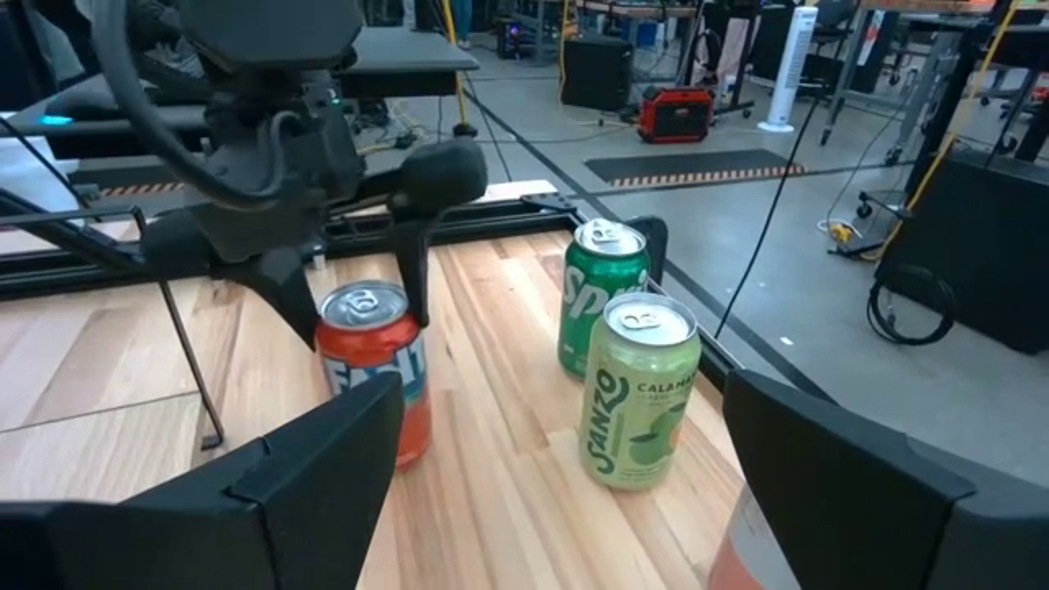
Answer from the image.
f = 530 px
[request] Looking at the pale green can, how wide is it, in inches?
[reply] 2.4in
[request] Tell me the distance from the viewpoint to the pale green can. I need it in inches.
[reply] 12.0in
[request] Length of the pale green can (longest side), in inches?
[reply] 5.1in
